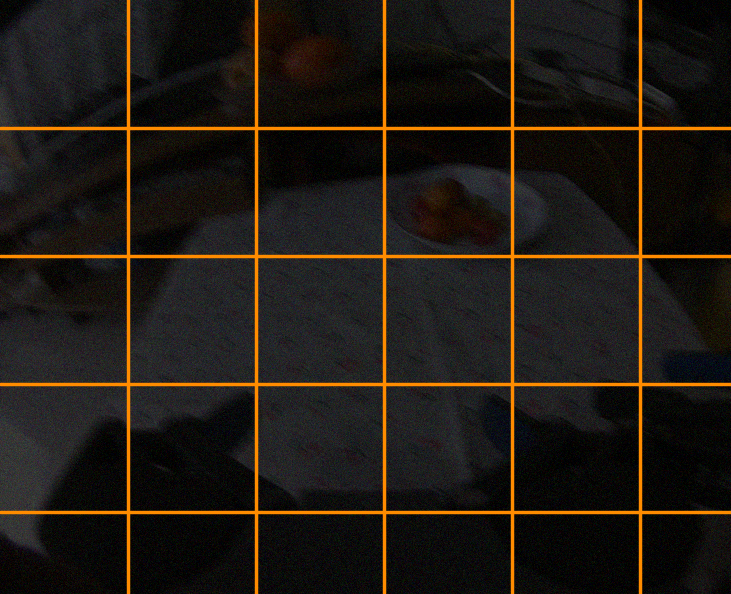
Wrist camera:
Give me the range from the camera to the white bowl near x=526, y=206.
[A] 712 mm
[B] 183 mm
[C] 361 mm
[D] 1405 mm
[C] 361 mm
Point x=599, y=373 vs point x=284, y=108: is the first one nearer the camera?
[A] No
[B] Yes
[B] Yes
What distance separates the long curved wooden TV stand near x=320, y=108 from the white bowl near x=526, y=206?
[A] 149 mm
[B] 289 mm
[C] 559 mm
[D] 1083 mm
[B] 289 mm
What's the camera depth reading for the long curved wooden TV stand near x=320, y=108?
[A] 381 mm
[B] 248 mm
[A] 381 mm
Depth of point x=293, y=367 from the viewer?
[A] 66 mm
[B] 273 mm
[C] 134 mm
[B] 273 mm
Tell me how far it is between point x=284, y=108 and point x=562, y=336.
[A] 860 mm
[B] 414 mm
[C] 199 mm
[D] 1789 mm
[B] 414 mm
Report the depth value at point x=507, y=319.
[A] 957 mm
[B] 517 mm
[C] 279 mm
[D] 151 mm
[C] 279 mm
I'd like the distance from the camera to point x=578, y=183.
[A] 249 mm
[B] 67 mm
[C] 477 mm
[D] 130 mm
[C] 477 mm
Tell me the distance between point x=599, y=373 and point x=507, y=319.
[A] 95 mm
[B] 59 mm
[A] 95 mm
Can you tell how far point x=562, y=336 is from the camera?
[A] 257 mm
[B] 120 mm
[A] 257 mm
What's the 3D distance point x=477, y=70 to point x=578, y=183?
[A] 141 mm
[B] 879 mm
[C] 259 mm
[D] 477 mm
[C] 259 mm
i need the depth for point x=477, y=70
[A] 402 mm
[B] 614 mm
[A] 402 mm
